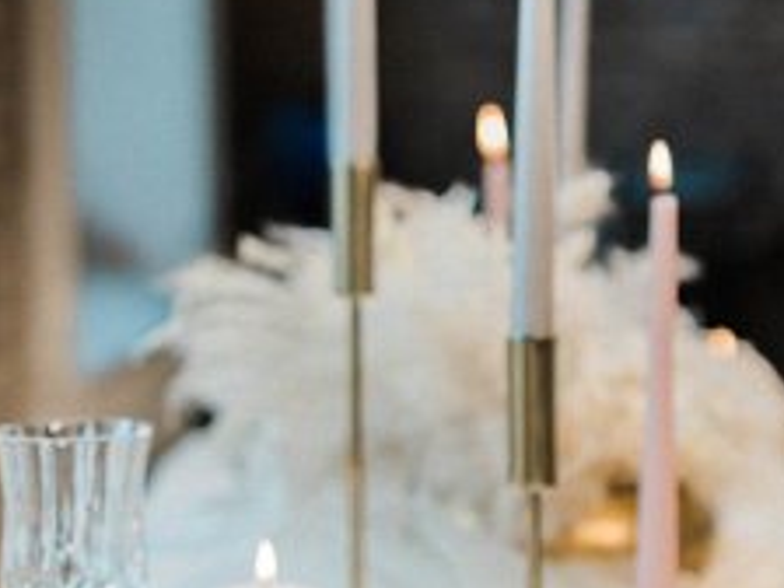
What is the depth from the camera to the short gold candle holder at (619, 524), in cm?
151.0
